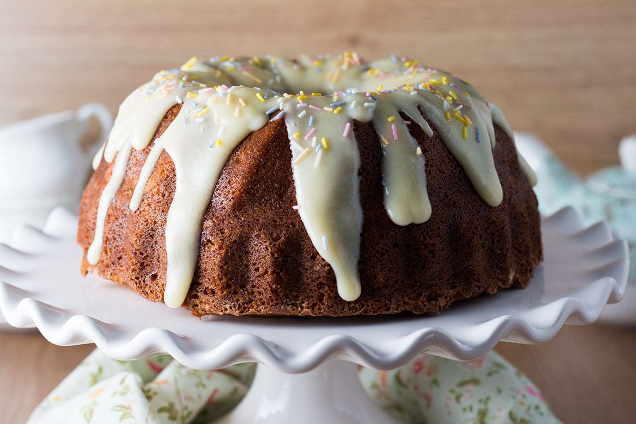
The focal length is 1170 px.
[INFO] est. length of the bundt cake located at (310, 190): 0.237 meters.
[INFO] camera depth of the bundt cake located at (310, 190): 0.599 meters.
